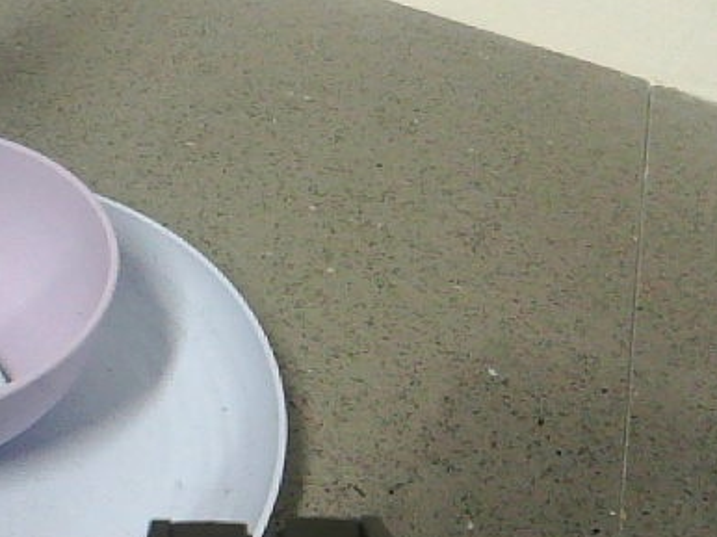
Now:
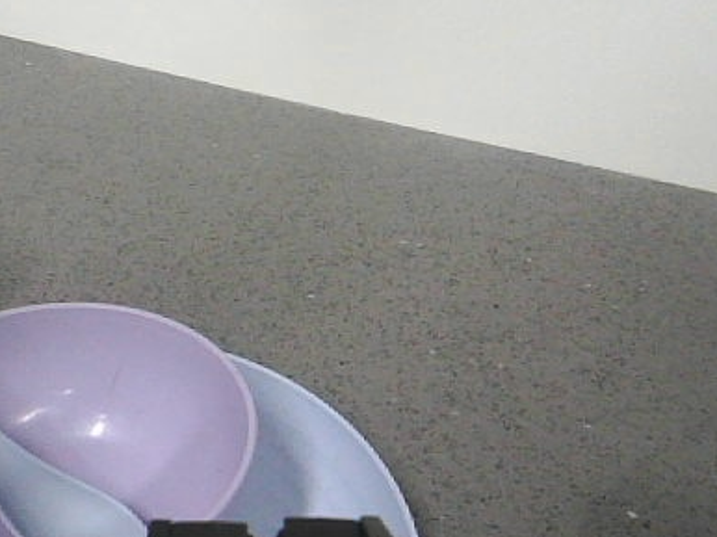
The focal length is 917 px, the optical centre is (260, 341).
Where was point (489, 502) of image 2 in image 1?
[356, 357]
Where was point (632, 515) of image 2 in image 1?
[492, 373]
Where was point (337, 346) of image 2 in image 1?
[214, 196]
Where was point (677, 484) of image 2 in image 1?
[537, 345]
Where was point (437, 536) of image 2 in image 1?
[303, 388]
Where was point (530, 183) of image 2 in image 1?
[423, 43]
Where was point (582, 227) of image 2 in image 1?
[470, 91]
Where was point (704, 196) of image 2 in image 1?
[592, 68]
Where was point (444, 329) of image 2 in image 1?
[325, 185]
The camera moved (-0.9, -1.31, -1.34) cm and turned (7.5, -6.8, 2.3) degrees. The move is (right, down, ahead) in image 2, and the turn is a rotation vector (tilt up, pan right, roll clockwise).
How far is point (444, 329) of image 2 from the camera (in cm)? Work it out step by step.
Same point in image 1: (325, 185)
Lens distortion: small
Corrected for the turn = (325, 185) rotated by (-7.5, 6.8, -2.3) degrees = (430, 301)
Shift in y = 301 - 329 = -28 px
Pixels from centre = 301 - 341 = -40 px
Depth = (focal length × move down - pixels from centre × move ahead) / shift = (917 × (-1.31) - (-40) × (-1.34)) / (-28) = (-1201.27 - 53.6) / (-28) = -1254.87 / (-28) = 44.8 cm
